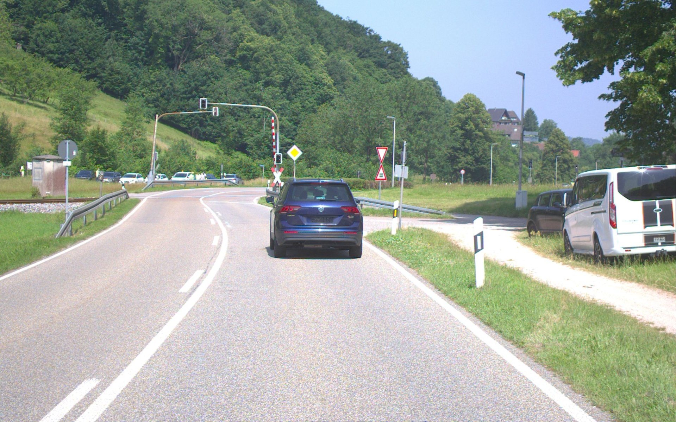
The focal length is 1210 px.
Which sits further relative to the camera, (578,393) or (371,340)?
(371,340)

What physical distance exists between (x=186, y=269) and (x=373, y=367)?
11.7 metres

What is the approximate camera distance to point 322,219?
77.5 ft

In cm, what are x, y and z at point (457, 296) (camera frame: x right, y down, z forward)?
(169, 124, 1677)

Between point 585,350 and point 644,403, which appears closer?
point 644,403

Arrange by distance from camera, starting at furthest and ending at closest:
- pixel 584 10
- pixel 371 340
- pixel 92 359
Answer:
1. pixel 584 10
2. pixel 371 340
3. pixel 92 359

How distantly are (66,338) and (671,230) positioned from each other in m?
13.9

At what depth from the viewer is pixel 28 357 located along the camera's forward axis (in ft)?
35.8

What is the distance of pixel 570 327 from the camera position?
13126mm

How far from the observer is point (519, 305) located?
14805 millimetres

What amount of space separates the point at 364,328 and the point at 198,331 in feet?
5.88

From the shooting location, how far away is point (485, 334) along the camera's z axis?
1283 cm

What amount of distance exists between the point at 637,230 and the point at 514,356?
1240cm

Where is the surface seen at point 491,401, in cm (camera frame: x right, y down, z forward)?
(113, 141, 879)

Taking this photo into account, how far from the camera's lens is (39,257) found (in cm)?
2378

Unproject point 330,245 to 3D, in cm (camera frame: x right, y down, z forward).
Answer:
(-10, 75, 2359)

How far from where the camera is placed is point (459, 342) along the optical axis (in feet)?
39.9

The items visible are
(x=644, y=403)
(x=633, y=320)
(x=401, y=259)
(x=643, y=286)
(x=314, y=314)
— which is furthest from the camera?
(x=401, y=259)

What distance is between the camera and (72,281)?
63.2 feet

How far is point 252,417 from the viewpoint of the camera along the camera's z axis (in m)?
8.17

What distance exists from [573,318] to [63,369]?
609cm

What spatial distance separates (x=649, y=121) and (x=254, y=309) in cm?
2915

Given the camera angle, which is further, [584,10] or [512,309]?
[584,10]
